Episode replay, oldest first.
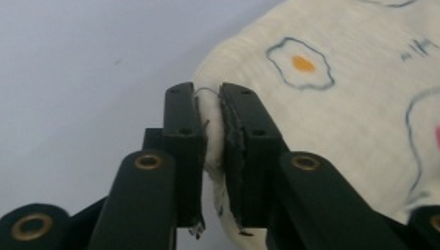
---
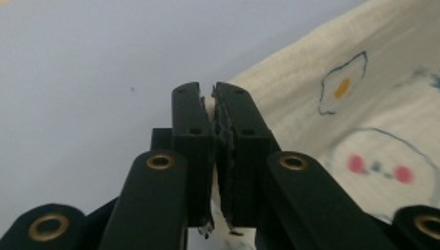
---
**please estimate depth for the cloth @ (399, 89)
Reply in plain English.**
From where the picture was taken, the cloth @ (399, 89) is about 7.5 in away.

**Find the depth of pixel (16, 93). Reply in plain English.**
From the viewpoint of this photo, pixel (16, 93) is 7.5 in away.

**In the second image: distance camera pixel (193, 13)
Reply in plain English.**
The estimated depth of pixel (193, 13) from the camera is 8.9 in.

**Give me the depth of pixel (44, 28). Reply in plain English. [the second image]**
The distance between the lens and pixel (44, 28) is 8.5 in.

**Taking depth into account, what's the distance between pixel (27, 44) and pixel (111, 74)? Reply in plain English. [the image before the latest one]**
A straight line from pixel (27, 44) to pixel (111, 74) would be 2.2 in long.

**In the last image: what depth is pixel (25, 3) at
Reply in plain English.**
Pixel (25, 3) has a depth from the camera of 8.9 in.

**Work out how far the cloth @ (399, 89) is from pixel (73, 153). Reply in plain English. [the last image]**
From the cloth @ (399, 89) to pixel (73, 153) it is 7.0 in.

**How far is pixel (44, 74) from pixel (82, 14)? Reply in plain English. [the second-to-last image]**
Taking depth into account, pixel (44, 74) and pixel (82, 14) are 1.7 in apart.

